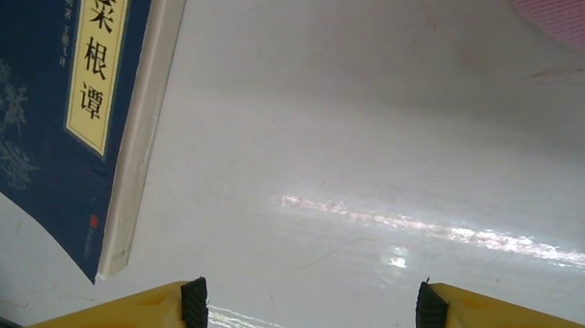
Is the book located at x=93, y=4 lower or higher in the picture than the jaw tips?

Higher

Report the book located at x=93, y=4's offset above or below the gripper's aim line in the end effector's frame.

2.4 inches up

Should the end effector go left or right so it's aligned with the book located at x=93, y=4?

Left

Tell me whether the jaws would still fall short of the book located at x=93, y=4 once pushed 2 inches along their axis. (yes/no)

Yes

